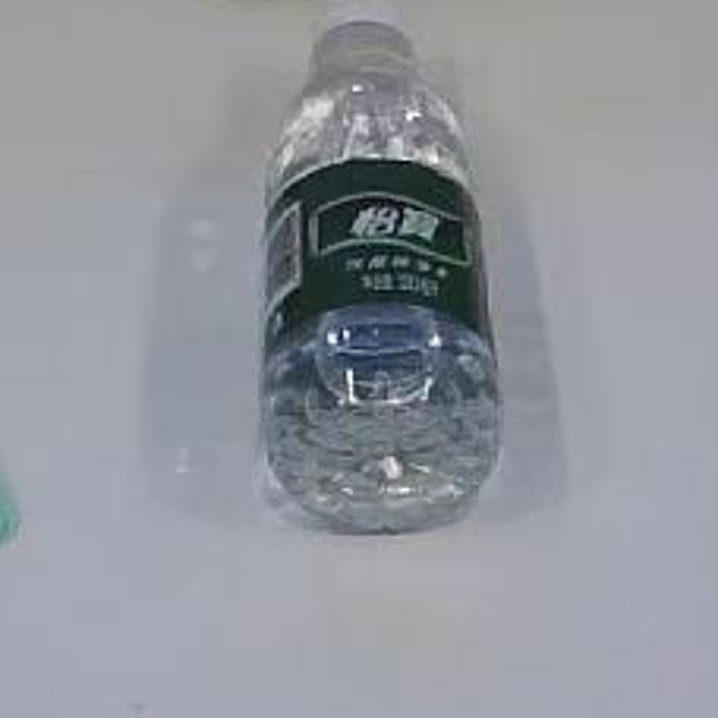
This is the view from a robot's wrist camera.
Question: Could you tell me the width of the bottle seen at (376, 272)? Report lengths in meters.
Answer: My estimate is 0.058 m.

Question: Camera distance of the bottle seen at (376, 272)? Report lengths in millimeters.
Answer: I'd estimate 381 mm.

